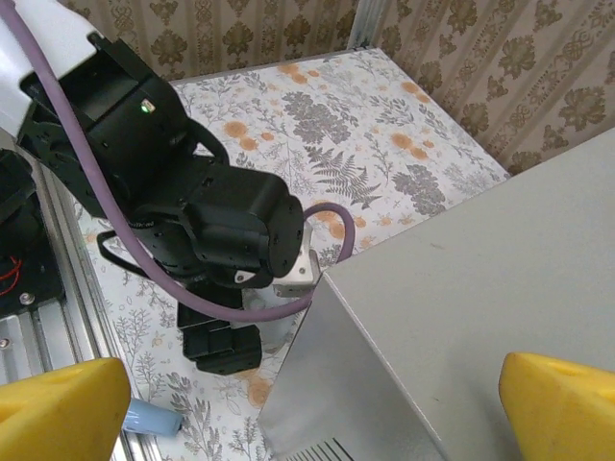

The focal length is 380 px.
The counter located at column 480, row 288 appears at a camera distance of 0.126 m.
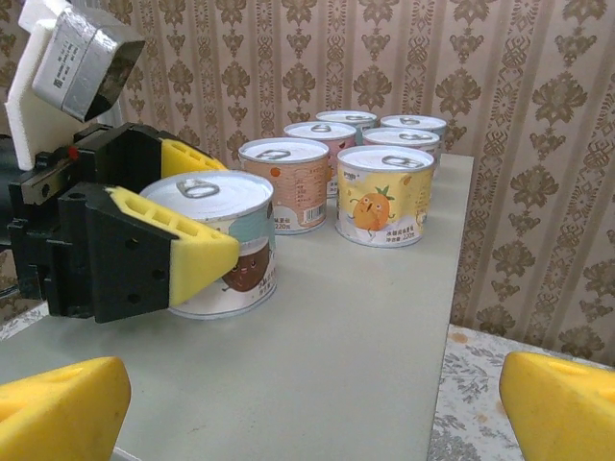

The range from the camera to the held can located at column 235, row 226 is 0.192 m.
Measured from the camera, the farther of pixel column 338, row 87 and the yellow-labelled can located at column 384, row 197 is pixel column 338, row 87.
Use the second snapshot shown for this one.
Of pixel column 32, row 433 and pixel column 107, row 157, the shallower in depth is pixel column 32, row 433.
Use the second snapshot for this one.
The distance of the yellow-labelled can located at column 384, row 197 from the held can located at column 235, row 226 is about 0.124 m.
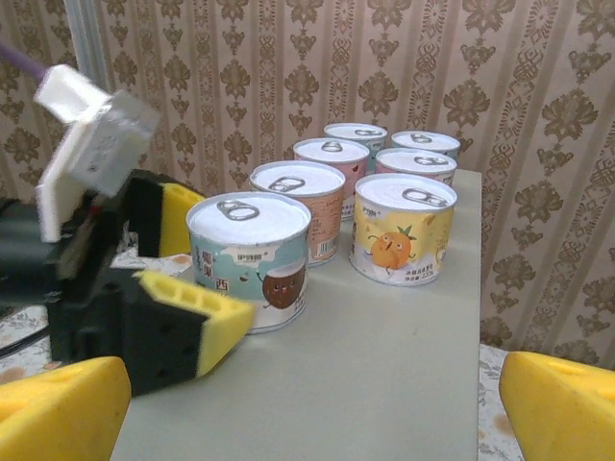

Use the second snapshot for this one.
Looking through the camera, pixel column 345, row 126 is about 0.404 m away.
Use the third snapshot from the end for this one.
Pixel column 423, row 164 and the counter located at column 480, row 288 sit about 0.592 m from each other.
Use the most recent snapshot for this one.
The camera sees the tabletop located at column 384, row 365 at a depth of 0.209 m.
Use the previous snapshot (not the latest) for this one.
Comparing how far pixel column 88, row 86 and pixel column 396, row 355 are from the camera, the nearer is pixel column 88, row 86.
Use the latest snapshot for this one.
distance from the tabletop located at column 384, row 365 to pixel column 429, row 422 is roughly 0.038 m
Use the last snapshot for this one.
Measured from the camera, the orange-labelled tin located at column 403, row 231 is 0.256 m away.
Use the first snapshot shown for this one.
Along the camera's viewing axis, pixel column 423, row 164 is 0.681 m out.
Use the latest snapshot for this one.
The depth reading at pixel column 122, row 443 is 0.162 m.
